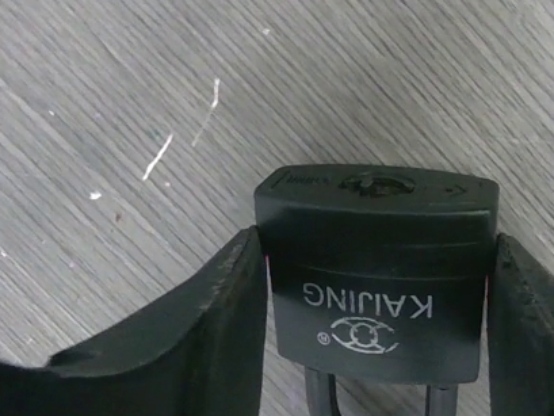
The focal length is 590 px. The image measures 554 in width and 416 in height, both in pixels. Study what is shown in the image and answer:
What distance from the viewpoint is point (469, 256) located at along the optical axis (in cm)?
12.2

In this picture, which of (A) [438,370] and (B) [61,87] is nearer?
(A) [438,370]

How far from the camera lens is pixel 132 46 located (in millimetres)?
164

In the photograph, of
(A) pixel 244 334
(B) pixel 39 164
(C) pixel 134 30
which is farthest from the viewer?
(B) pixel 39 164

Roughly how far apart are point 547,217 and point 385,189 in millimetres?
45

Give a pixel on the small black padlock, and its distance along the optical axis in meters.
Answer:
[378,305], 0.132 meters

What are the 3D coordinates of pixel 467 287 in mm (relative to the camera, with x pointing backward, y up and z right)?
(-125, -18, 42)

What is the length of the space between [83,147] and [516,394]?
0.444 feet

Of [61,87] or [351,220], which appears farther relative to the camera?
[61,87]

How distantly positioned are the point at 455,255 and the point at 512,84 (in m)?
0.045

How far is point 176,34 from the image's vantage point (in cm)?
15.8

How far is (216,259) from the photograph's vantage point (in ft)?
0.417

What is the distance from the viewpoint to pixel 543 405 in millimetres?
83

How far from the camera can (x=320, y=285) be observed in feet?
0.447

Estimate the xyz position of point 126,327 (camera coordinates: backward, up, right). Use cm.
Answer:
(-9.4, -1.8, -2.2)

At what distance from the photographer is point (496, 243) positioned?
123 millimetres

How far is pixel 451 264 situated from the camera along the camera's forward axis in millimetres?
124

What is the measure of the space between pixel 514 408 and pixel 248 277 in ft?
0.188
